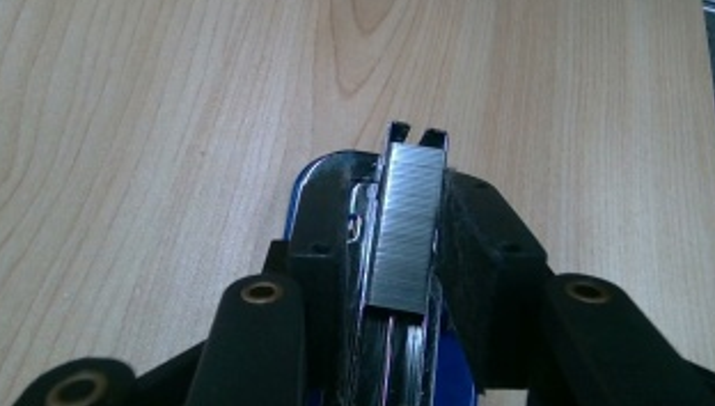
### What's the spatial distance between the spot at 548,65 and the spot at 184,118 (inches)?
Roughly 5.1 inches

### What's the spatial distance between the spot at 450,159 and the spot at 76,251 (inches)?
Roughly 4.5 inches

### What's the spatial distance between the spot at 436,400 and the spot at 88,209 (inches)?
Roughly 4.3 inches

